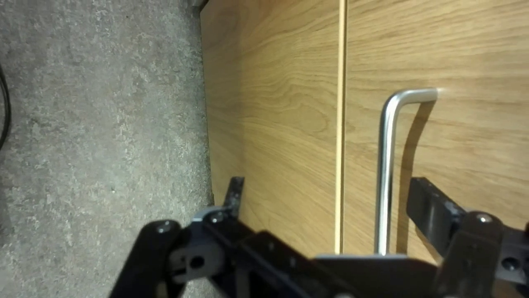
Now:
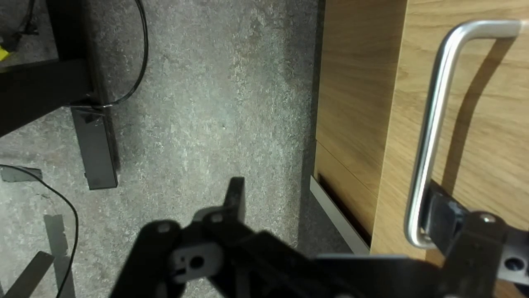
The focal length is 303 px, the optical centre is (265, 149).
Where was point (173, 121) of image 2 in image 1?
[50, 190]
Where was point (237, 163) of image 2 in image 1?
[133, 228]
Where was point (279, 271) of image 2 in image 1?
on the gripper
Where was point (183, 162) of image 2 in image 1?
[66, 235]
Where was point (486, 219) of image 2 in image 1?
on the gripper
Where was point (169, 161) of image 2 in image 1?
[48, 237]
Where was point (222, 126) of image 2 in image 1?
[111, 189]
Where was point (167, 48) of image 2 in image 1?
[36, 111]
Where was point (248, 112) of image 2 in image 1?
[140, 171]
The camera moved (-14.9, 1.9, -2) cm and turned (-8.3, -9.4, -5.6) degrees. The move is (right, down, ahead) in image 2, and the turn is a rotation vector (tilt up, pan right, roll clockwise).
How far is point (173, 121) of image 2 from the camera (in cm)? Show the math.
Match in image 1: (50, 190)
Lens distortion: small
Corrected for the turn = (50, 190) rotated by (8.3, 9.4, 5.6) degrees = (118, 127)
Shift in x = 118 - 173 = -55 px
Pixels from centre = 118 - 265 = -147 px
Depth = (focal length × move right - pixels from centre × move ahead) / shift = (303 × (-14.9) - (-147) × (-2)) / (-55) = (-4514.7 - 294) / (-55) = -4808.7 / (-55) = 87.4 cm
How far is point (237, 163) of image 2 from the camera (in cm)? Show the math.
Match in image 1: (133, 228)
Lens distortion: small
Corrected for the turn = (133, 228) rotated by (8.3, 9.4, 5.6) degrees = (187, 170)
Shift in x = 187 - 237 = -50 px
Pixels from centre = 187 - 265 = -78 px
Depth = (focal length × move right - pixels from centre × move ahead) / shift = (303 × (-14.9) - (-78) × (-2)) / (-50) = (-4514.7 - 156) / (-50) = -4670.7 / (-50) = 93.4 cm
